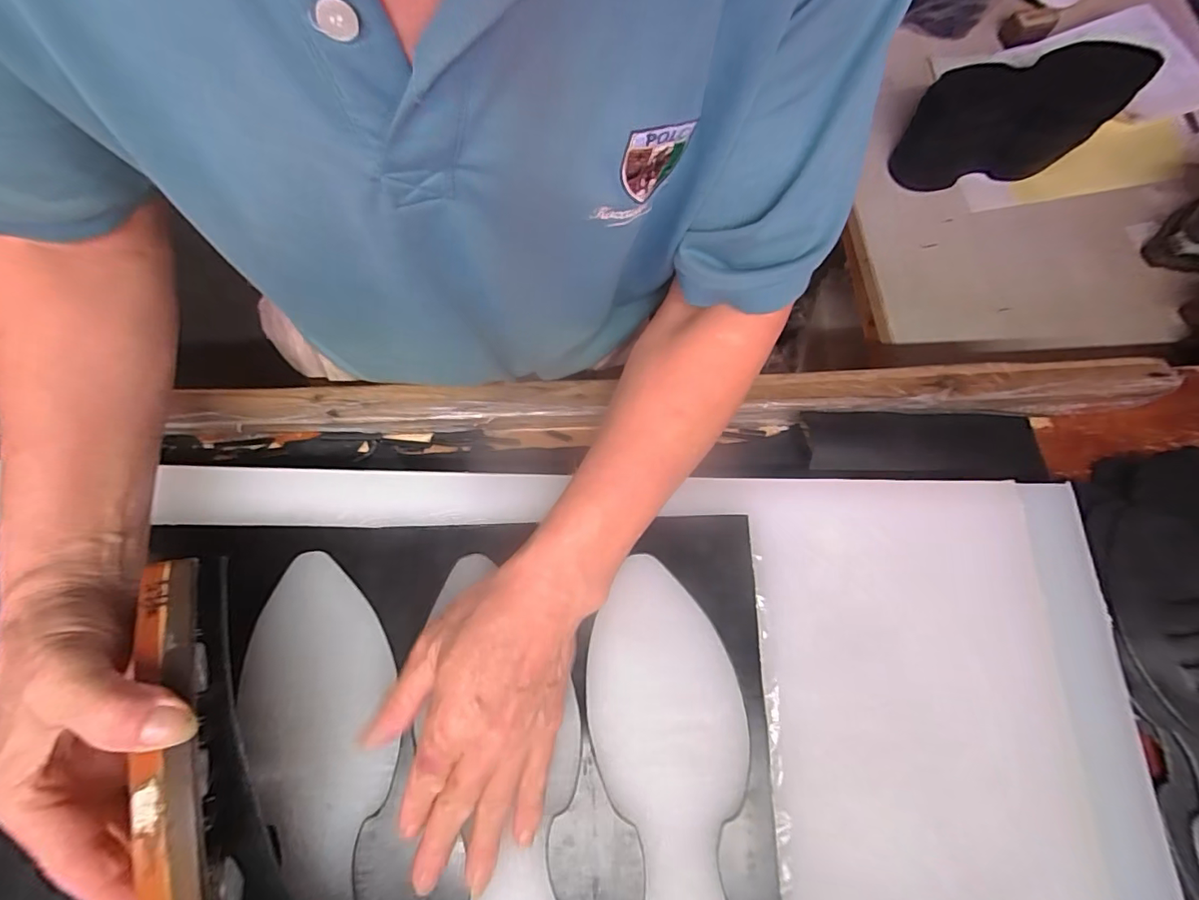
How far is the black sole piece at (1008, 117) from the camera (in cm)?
72.2
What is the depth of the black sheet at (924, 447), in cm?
42.1
